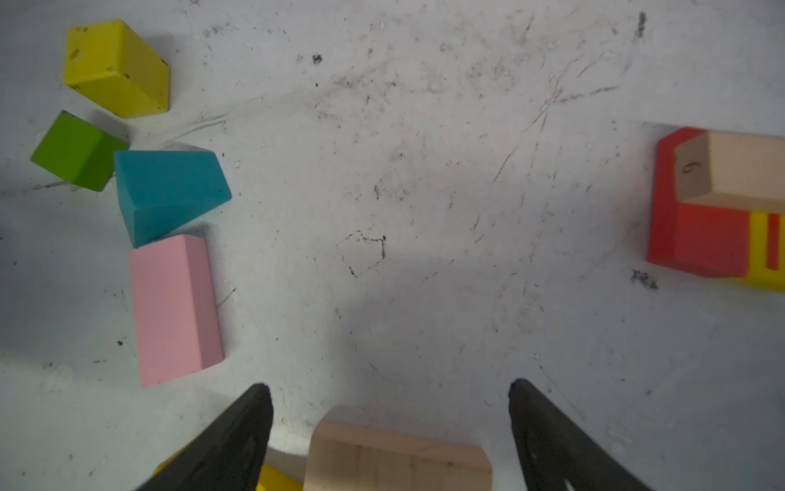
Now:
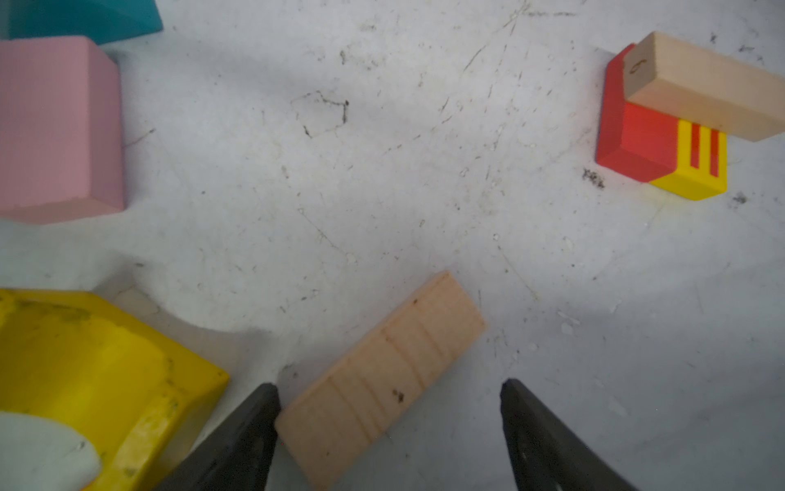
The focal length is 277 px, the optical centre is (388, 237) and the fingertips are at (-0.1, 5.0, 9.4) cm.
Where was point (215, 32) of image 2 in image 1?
[270, 190]
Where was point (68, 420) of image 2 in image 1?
out of view
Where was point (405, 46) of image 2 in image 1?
[433, 168]
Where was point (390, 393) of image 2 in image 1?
out of view
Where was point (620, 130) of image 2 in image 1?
[672, 237]
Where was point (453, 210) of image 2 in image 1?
[491, 333]
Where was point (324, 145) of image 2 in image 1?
[368, 283]
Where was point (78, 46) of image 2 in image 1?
[179, 243]
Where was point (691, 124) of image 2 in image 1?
[767, 215]
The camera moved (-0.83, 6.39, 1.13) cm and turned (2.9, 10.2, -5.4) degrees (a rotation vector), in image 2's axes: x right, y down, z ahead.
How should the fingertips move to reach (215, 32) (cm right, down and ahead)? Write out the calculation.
Same point in image 1: (270, 190)
Lens distortion: small
Without the rotation = (270, 190) rotated by (-2.9, -10.2, 5.4) degrees = (213, 186)
Disparity in y = 186 - 32 = 154 px
Pixels from centre = 186 - 237 = -51 px
Depth = (focal length * move down - pixels from centre * move ahead) / disparity = (277 * 6.39 - (-51) * 1.13) / 154 = (1770.03 - (-57.63)) / 154 = 1827.66 / 154 = 11.9 cm
Right of the camera ≈ -7.4 cm
Down from the camera ≈ -8.3 cm
Offset = (right, down, depth) - fingertips = (-7.4, -8.3, 11.9) - (-0.1, 5.0, 9.4) = (-7.3, -13.3, 2.5) cm
Between the fingers? no
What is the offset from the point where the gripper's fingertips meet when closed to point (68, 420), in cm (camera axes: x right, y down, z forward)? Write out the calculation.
Same point in image 1: out of view, so can't triangulate
Depth by eye ≈ 8.0 cm
Right of the camera ≈ -9.2 cm
Down from the camera ≈ 5.0 cm
Offset = (right, down, depth) - fingertips = (-9.2, 5.0, 8.0) - (-0.1, 5.0, 9.4) = (-9.1, 0.0, -1.4) cm
Between the fingers? no
